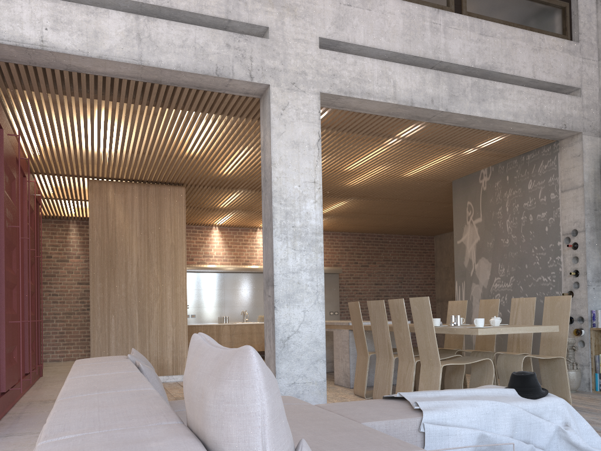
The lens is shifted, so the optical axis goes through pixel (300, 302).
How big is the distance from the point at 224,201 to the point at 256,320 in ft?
11.8

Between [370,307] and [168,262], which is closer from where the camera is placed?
[370,307]

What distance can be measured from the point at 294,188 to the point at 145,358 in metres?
2.46

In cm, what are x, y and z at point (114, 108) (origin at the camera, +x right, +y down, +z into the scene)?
(-196, -205, 543)

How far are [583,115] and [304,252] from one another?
13.9ft

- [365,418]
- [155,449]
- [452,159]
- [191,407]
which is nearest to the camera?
[155,449]

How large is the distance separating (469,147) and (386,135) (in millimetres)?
1313

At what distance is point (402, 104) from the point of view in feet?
18.0

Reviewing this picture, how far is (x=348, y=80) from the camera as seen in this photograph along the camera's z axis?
5257 mm

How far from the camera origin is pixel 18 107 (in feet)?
17.5

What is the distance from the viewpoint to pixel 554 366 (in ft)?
18.2

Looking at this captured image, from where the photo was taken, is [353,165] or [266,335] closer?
[266,335]

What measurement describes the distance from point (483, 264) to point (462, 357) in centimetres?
331

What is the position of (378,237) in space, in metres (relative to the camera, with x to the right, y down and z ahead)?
(2.18, -1.84, 14.42)

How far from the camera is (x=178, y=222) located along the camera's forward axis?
8.45 m

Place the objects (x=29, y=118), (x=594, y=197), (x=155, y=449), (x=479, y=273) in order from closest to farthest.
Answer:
(x=155, y=449), (x=29, y=118), (x=594, y=197), (x=479, y=273)

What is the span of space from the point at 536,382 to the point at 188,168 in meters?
5.98

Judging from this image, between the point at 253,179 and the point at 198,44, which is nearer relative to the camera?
the point at 198,44

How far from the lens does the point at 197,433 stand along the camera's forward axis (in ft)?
3.53

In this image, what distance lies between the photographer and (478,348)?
6.61 m

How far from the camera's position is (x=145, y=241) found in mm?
8244

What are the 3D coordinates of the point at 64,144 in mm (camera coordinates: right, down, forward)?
(-3308, -2221, 7224)

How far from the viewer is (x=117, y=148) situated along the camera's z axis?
6.73 m
